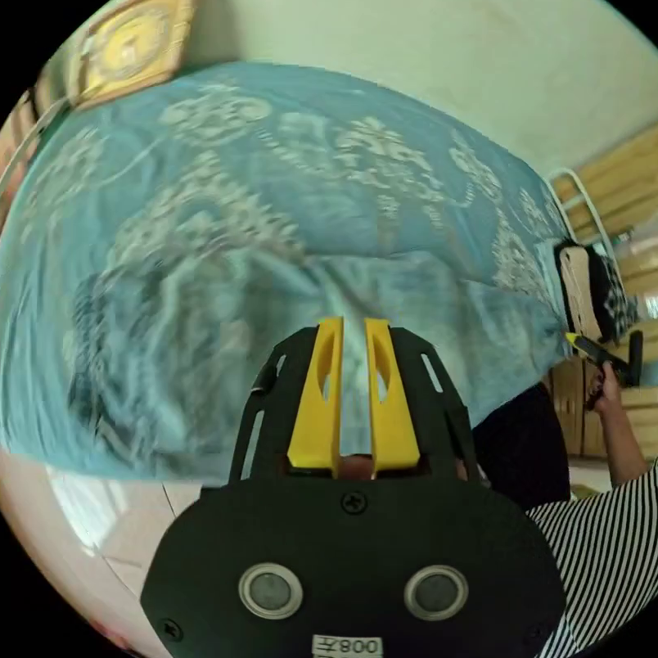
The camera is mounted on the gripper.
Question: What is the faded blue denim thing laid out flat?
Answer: It looks like a pair of jeans.

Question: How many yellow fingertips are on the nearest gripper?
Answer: There are two yellow fingertips on it.

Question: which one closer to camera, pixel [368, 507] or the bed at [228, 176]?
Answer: pixel [368, 507]

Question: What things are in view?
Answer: Bed, jeans, folded clothes, two grippers, a person's arm, gold-framed object, tiled floor

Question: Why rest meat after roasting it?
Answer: Resting lets the juices settle, so less runs out when the meat is cut.

